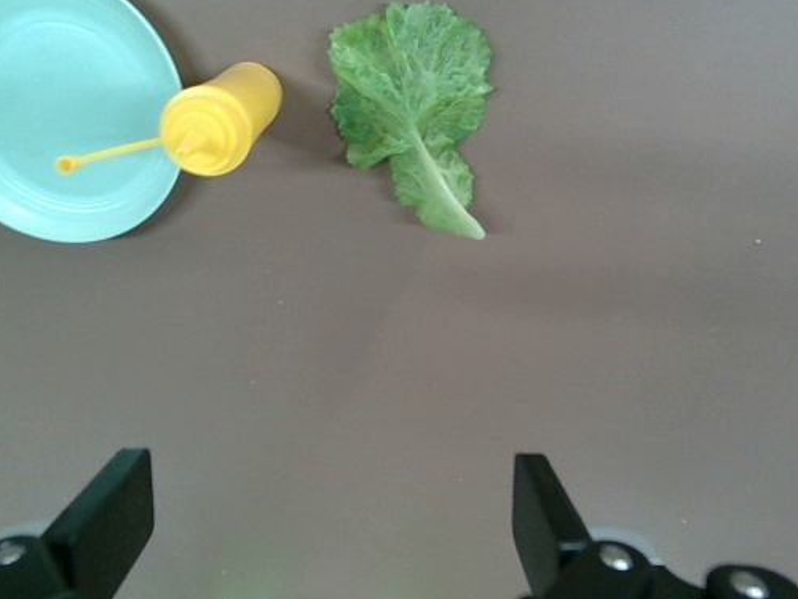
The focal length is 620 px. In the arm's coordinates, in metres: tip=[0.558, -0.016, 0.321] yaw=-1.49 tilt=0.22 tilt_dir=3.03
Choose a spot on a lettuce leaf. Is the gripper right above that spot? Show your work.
Lettuce leaf: at (409, 63)
Spot straight below the gripper: (377, 181)
Gap right in the picture ≈ 0.023 m
Gap up in the picture ≈ 0.087 m
Picture right, in the arm's axes = (cos(yaw), sin(yaw)) = (cos(-1.49), sin(-1.49)) = (0.081, -0.997)
Picture up, in the arm's axes = (-sin(yaw), cos(yaw)) = (0.997, 0.081)
Move = gap right × picture right + gap up × picture up = 0.023 × (0.081, -0.997) + 0.087 × (0.997, 0.081) = (0.089, -0.016) m
Target = tip + move = (0.558, -0.016) + (0.089, -0.016) = (0.647, -0.032) m
Distance to move = √(0.089² + (-0.016)²) = 0.090 m
Lined up (within 0.02 m)? 0.090 ≥ 0.02, so no
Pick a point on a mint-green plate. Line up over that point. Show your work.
Mint-green plate: at (35, 67)
Spot straight below the gripper: (377, 181)
Gap right in the picture ≈ -0.246 m
Gap up in the picture ≈ 0.087 m
Picture right, in the arm's axes = (cos(yaw), sin(yaw)) = (cos(-1.49), sin(-1.49)) = (0.081, -0.997)
Picture up, in the arm's axes = (-sin(yaw), cos(yaw)) = (0.997, 0.081)
Move = gap right × picture right + gap up × picture up = -0.246 × (0.081, -0.997) + 0.087 × (0.997, 0.081) = (0.067, 0.252) m
Target = tip + move = (0.558, -0.016) + (0.067, 0.252) = (0.625, 0.236) m
Distance to move = √(0.067² + 0.252²) = 0.261 m
Lined up before the move (within 0.02 m)? 0.261 ≥ 0.02, so no
